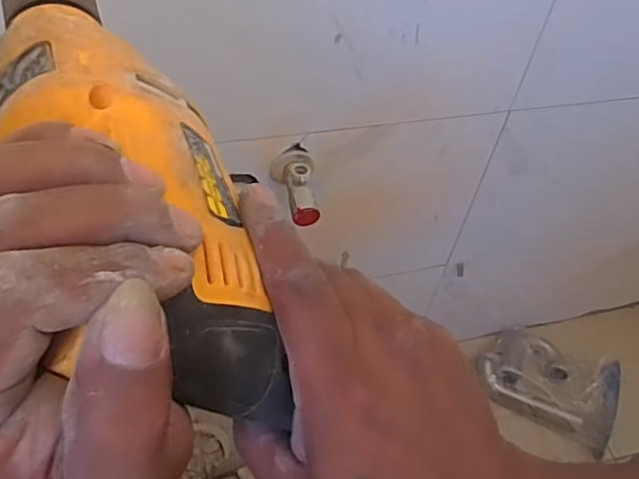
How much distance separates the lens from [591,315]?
115.6 centimetres

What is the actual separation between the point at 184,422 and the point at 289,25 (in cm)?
38.5

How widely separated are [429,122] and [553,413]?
634 mm

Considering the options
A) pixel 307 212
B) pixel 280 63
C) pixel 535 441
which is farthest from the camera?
pixel 535 441

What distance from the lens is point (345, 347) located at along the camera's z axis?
0.196 m

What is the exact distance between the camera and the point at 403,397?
0.642 feet

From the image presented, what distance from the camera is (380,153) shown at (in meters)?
0.656

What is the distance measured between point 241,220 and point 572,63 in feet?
2.970

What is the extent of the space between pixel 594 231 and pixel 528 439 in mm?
397

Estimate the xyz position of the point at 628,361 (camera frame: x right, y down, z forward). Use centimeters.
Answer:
(62.4, 24.7, 114.8)

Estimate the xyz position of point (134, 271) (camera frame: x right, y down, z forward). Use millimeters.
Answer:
(-48, 8, 154)

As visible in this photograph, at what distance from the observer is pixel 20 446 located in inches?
6.01

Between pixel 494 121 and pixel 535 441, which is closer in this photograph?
pixel 494 121

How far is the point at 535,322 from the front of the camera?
1.188 metres

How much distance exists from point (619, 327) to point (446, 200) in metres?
0.624

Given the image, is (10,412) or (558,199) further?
(558,199)

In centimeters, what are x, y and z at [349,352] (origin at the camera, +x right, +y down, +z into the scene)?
(1.0, 3.8, 19.6)

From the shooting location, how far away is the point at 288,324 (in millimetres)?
198

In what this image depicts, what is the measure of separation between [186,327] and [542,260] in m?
1.084

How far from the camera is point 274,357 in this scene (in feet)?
0.657

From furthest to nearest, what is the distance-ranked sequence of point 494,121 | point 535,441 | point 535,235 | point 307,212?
point 535,235, point 535,441, point 494,121, point 307,212

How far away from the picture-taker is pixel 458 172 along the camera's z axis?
0.728 m

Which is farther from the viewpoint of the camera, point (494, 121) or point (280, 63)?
point (494, 121)
